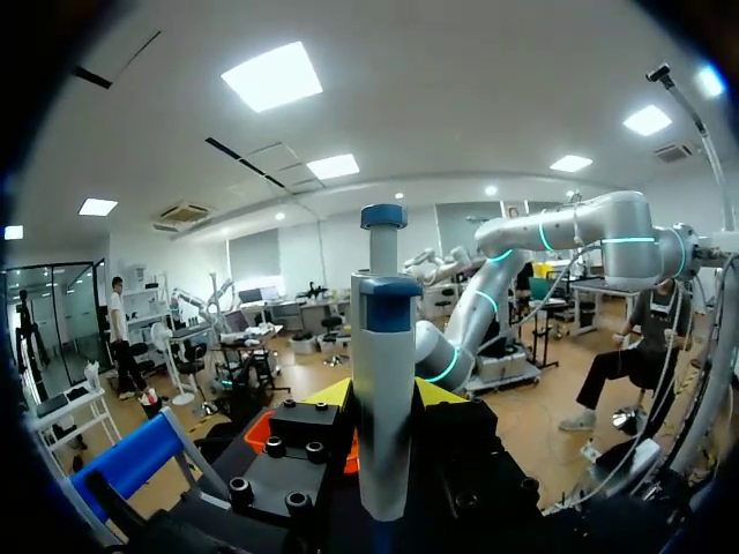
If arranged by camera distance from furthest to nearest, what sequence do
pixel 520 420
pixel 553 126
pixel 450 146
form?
1. pixel 450 146
2. pixel 553 126
3. pixel 520 420

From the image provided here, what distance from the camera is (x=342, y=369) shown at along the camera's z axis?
2947mm

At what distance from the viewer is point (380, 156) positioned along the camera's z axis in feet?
9.210

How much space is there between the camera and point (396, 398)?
0.082 metres

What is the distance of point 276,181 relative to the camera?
2.985 meters

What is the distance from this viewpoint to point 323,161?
2.618m

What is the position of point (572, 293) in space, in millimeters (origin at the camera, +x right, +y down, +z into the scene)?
(3266, 79, 3278)

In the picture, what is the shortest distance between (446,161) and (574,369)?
3144 mm

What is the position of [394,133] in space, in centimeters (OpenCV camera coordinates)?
(13.7, -167.0, 224.4)

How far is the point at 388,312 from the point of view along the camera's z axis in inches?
3.21

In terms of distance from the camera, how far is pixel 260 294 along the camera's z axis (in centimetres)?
524.8

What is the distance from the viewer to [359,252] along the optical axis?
17.063 ft

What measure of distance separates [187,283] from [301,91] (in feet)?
16.197

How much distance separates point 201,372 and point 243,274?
2994 millimetres

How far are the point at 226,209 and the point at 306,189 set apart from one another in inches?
59.47

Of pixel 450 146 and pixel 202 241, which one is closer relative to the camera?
pixel 450 146

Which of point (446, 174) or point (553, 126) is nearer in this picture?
point (553, 126)

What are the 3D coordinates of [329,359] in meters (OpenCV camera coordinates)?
(-0.745, 1.015, 3.384)

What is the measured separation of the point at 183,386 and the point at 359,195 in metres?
4.082

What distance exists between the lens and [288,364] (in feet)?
10.826

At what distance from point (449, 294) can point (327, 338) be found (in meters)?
2.513

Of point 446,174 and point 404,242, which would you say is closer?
point 446,174

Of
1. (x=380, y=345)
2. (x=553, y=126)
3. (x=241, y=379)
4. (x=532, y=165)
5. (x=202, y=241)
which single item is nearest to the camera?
(x=380, y=345)
